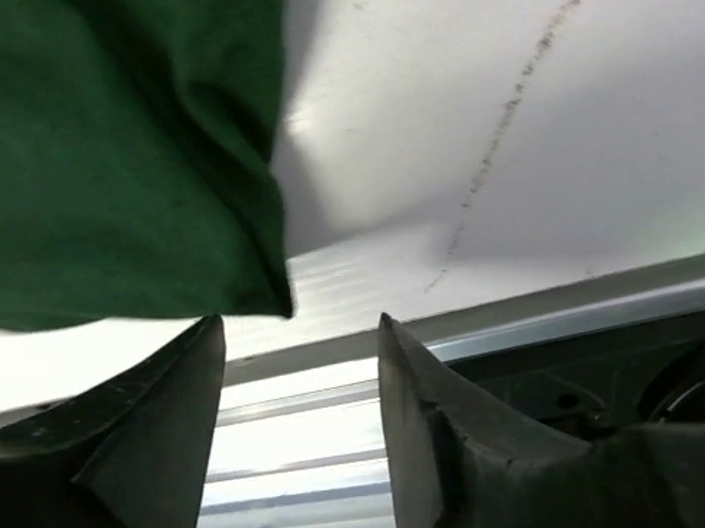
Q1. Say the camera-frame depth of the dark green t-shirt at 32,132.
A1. It's 15.5cm away.

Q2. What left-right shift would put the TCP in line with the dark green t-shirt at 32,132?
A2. Something like 7.3cm left.

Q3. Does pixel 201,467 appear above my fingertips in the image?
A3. No.

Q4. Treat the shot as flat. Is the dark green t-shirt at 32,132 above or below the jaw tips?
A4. The dark green t-shirt at 32,132 appears above the jaw tips in the shot.

